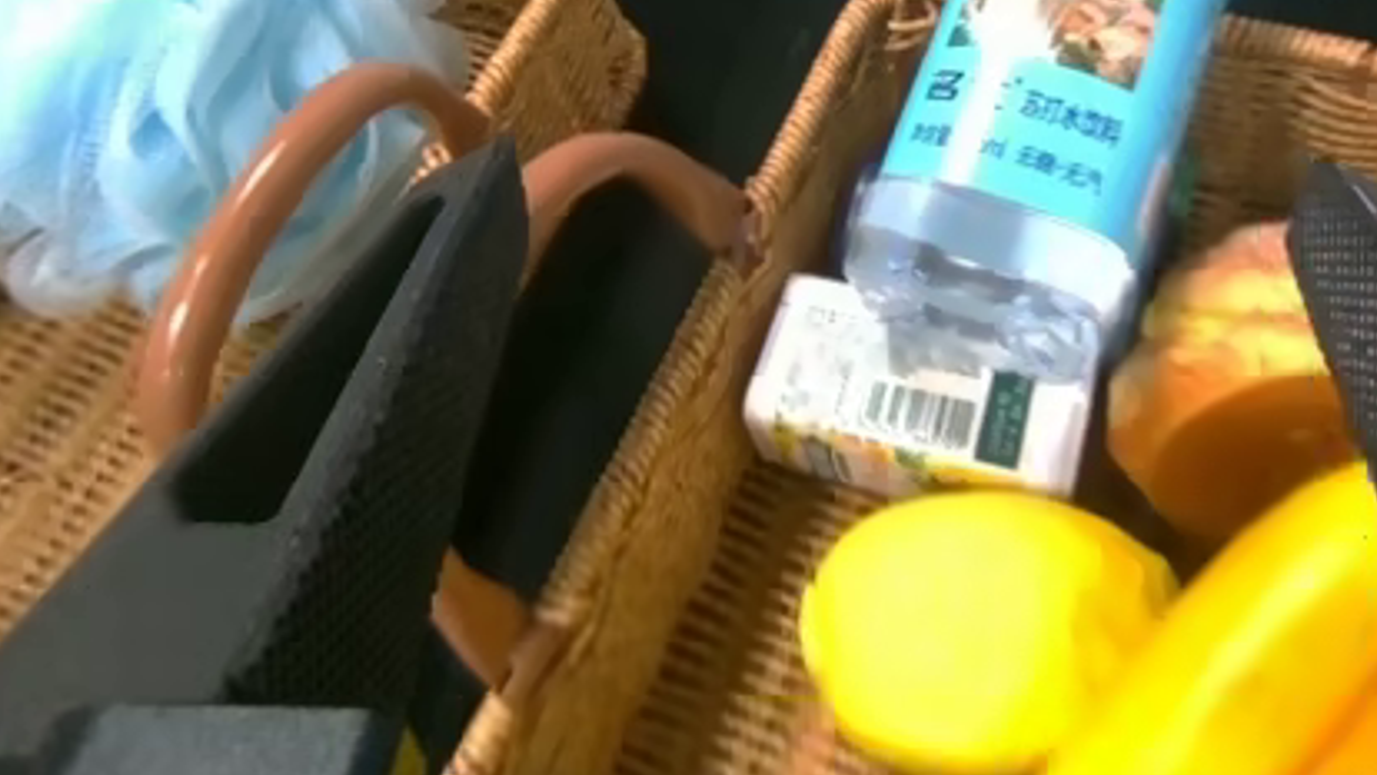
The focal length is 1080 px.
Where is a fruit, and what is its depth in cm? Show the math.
Location: (986, 597)
Edge pixels: (879, 757), (1051, 499)
Span in pixels = sqrt((1051 - 879)^2 + (757 - 499)^2) = 310 px
Actual span ≈ 6.3 cm
Distance = focal length * actual span / span in pixels = 1080 * 6.3 / 310 = 21.9 cm
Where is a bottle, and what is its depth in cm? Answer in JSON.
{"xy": [1016, 194], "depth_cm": 22.6}
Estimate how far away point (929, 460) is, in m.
0.250
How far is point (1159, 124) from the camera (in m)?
0.235
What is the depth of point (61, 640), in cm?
7.2
